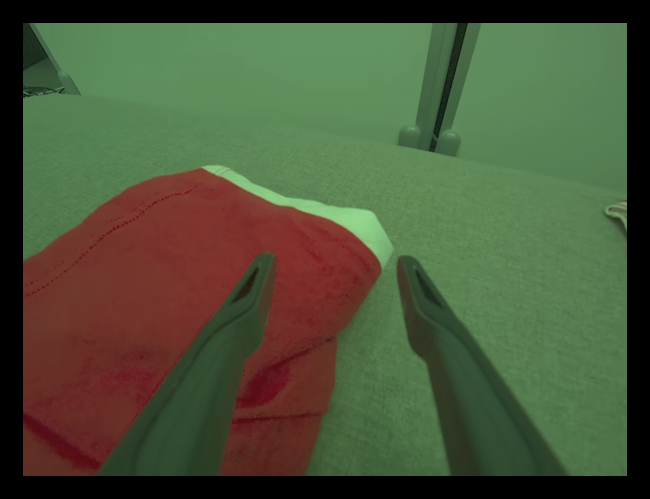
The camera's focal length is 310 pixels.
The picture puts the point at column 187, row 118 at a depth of 36.5 cm.
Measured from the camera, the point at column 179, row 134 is 33.0 cm away.
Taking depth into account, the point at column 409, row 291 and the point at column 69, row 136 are 41.4 cm apart.
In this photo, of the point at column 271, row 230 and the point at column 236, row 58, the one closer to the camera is the point at column 271, row 230.
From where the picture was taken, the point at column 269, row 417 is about 11.6 cm away.
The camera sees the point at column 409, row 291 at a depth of 8.8 cm.
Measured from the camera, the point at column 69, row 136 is 33.6 cm away.
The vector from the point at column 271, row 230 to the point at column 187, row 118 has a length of 29.9 cm.
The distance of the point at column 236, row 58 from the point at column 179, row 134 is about 36.8 cm.
